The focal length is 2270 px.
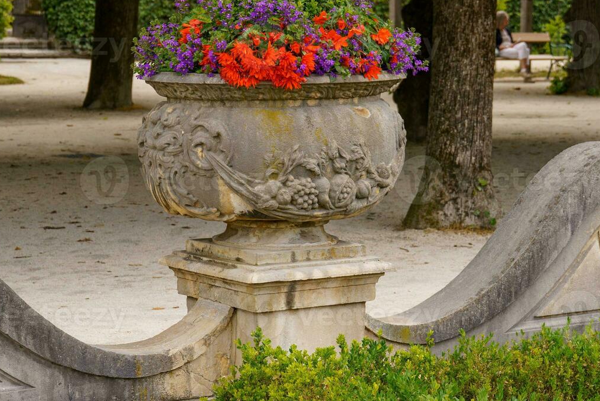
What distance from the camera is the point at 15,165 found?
24.4 meters

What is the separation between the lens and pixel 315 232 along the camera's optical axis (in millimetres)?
8480

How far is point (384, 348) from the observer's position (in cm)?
766

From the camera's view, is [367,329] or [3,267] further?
[3,267]

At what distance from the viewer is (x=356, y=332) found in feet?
28.7

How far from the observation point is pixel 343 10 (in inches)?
328

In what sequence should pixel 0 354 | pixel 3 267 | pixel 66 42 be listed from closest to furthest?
1. pixel 0 354
2. pixel 3 267
3. pixel 66 42

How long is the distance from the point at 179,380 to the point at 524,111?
2789cm

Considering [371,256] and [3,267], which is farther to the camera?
[3,267]

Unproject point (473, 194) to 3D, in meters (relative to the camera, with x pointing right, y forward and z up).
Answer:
(1.38, 17.96, 0.04)

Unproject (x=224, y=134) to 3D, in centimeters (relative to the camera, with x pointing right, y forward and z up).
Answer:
(-26, 788, 23)

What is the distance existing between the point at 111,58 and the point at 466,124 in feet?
59.2

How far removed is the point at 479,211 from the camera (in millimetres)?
17972

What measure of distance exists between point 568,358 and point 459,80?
368 inches

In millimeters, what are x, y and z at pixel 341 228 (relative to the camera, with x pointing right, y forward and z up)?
(339, 18472, -224)

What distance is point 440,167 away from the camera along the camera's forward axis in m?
17.9

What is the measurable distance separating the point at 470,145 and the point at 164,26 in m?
9.46

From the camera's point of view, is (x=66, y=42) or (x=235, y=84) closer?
(x=235, y=84)

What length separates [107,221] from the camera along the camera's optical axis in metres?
18.8

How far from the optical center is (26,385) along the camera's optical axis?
25.9 ft

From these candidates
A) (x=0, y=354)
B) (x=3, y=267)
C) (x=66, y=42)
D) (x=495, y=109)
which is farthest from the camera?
(x=66, y=42)

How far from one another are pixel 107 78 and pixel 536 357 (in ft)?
90.3

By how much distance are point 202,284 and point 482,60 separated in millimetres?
8990
